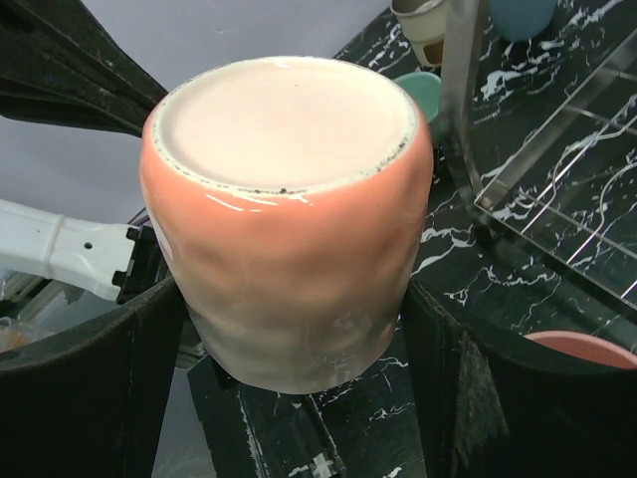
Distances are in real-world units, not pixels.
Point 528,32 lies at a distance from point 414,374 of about 43.8cm.
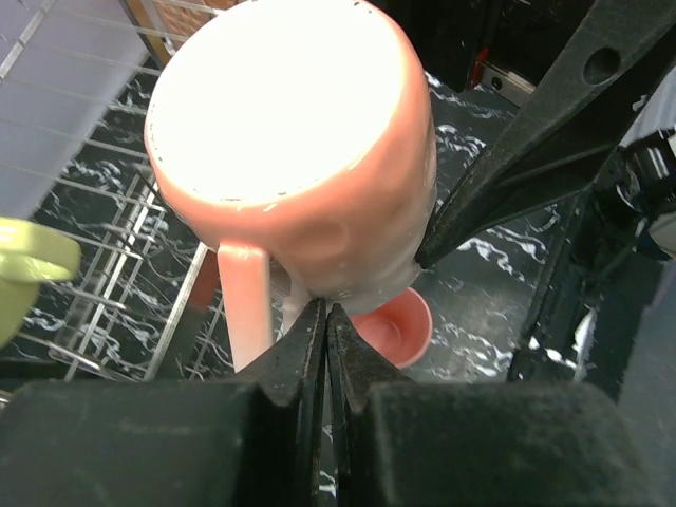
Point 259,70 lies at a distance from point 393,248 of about 6.4cm.
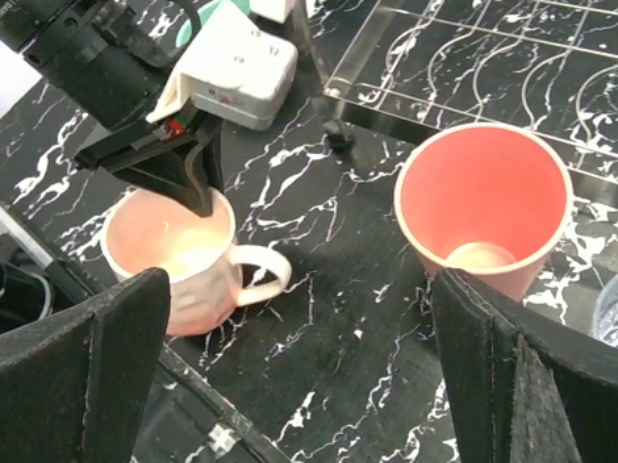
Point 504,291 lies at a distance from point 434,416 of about 11.6cm.
